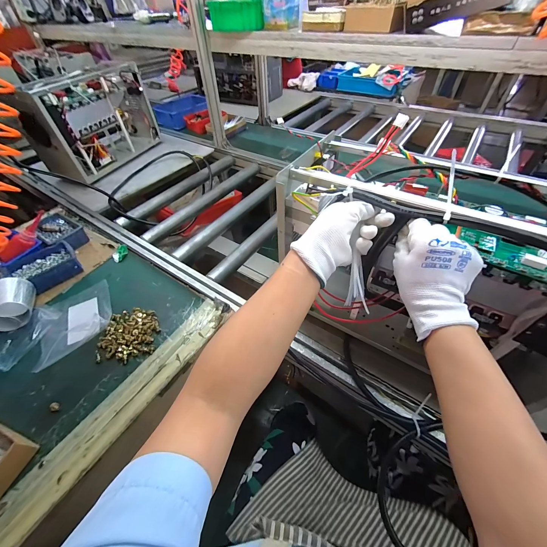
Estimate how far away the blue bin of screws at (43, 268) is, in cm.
62.8
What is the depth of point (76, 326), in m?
0.518
